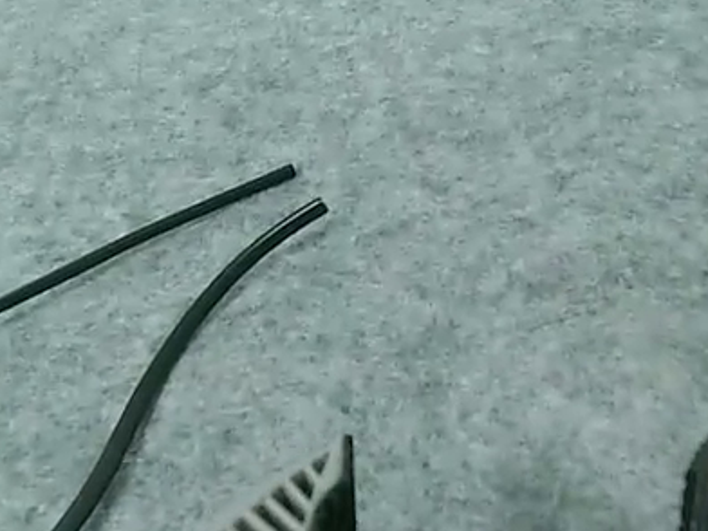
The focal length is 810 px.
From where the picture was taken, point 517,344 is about 20.7 centimetres away.
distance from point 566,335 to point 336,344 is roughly 6.1 centimetres
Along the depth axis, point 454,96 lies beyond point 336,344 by 4.7 centimetres.
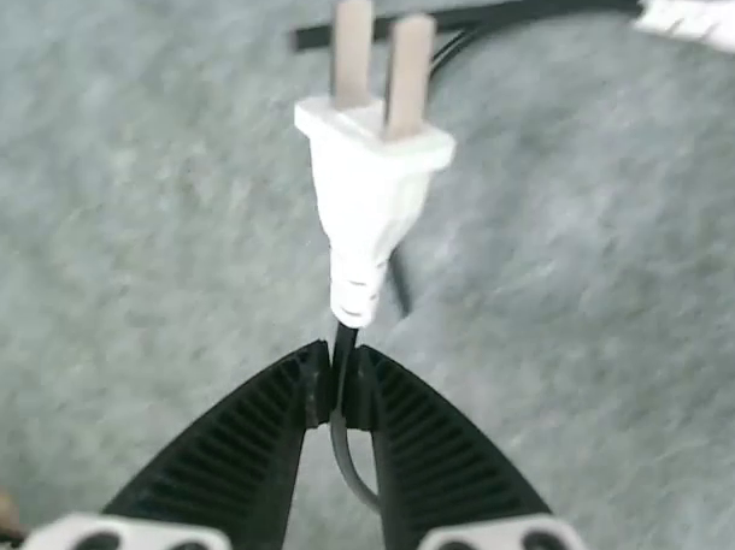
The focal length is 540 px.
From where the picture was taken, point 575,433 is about 19.9 centimetres away.
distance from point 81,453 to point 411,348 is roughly 14.1 centimetres
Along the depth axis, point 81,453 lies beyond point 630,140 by 7.2 centimetres.
